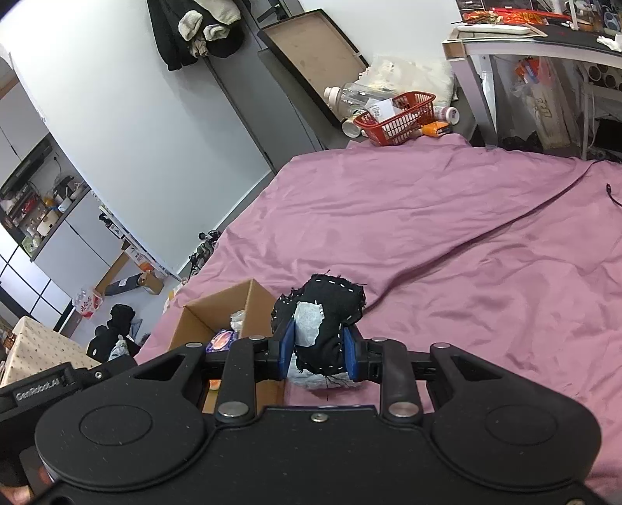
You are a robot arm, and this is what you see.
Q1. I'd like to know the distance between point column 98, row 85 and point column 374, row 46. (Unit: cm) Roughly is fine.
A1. 130 centimeters

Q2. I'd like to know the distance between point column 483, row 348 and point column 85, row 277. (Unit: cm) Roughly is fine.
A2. 283 centimeters

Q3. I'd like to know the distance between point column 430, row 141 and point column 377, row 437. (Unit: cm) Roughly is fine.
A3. 70 centimeters

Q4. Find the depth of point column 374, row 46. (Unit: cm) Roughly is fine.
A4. 87 centimeters

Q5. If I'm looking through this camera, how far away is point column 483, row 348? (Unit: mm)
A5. 268 millimeters

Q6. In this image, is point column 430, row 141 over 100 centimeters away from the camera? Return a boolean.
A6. False

